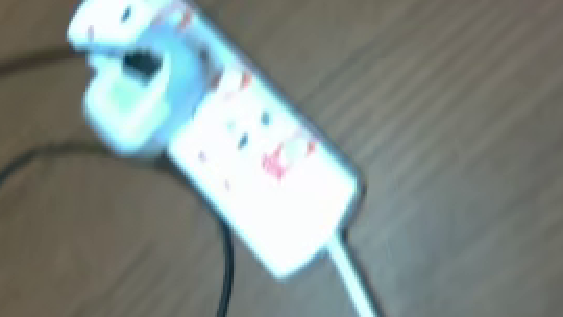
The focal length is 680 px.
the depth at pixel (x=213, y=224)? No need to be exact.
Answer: From the lens, pixel (x=213, y=224) is about 398 millimeters away.
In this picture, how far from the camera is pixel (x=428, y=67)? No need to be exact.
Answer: As far as I can tell, pixel (x=428, y=67) is 381 millimeters from the camera.
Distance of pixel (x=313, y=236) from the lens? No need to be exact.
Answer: Pixel (x=313, y=236) sits 356 millimeters from the camera.
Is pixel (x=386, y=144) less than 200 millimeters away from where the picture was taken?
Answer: No.
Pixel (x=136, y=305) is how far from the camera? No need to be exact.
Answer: Relative to the camera, pixel (x=136, y=305) sits at a depth of 403 millimeters.
